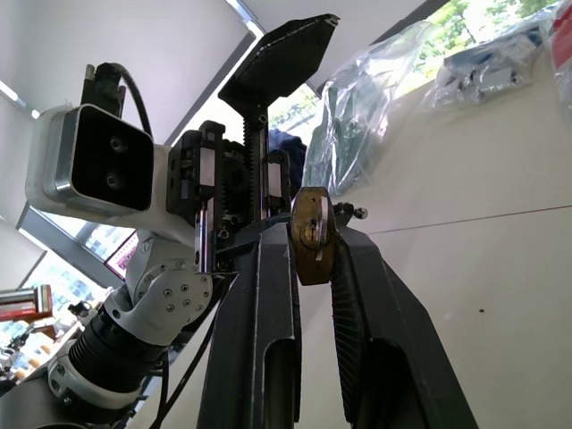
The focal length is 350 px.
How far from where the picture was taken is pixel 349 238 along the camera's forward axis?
0.09 meters

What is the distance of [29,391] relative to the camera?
0.740ft

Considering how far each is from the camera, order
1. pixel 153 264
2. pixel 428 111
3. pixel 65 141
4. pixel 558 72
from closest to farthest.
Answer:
pixel 65 141, pixel 153 264, pixel 558 72, pixel 428 111

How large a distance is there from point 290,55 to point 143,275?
0.502ft

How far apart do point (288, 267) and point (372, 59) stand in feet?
2.00

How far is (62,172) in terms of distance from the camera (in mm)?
133

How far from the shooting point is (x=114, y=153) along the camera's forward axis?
0.493 feet

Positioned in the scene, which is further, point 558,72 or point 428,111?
point 428,111

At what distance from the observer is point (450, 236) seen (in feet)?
1.06

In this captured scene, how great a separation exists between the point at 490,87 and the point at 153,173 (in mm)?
426

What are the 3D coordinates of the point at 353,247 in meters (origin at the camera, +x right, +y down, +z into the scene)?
(0.016, 0.007, 0.080)

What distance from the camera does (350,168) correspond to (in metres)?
0.56

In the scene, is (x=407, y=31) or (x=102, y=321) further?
(x=407, y=31)

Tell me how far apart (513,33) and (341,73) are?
0.897 ft

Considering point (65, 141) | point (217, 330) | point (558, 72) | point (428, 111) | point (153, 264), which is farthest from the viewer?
point (428, 111)

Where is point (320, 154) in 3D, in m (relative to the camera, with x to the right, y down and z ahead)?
(0.067, -0.104, 0.609)

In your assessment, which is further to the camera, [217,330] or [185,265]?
[185,265]

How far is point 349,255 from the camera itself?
7.8 cm

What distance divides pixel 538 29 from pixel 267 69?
0.43 metres

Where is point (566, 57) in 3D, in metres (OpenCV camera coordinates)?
(0.261, -0.144, 0.319)

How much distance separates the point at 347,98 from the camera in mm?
602

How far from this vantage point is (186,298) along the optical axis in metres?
0.23

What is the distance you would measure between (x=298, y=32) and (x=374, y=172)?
42.7 cm
